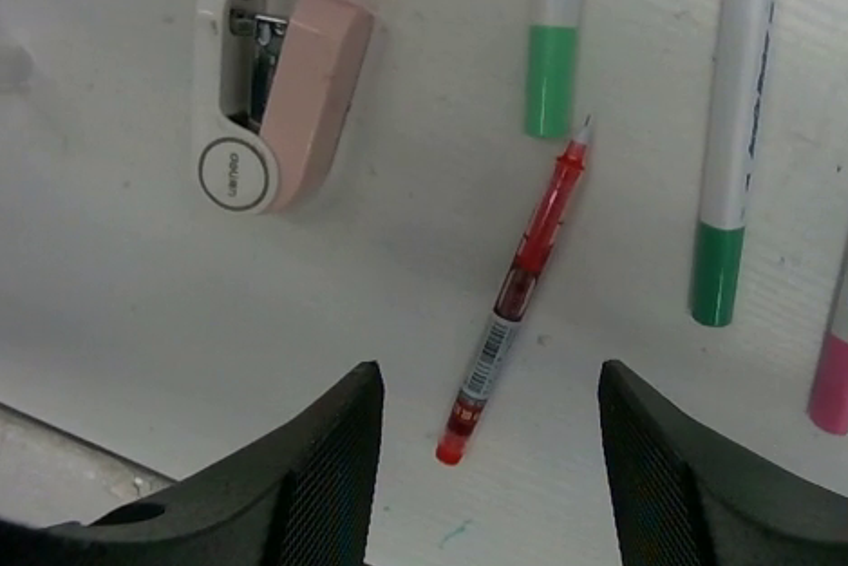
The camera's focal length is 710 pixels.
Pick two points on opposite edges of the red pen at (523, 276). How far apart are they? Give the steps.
Actual size ≈ 12.2 cm
Endpoints: (445, 462), (589, 121)
Size in pixels = √((589 − 445)² + (462 − 121)²) = 370 px
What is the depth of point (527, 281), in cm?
21.6
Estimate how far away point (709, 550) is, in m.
0.074
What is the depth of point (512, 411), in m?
0.238
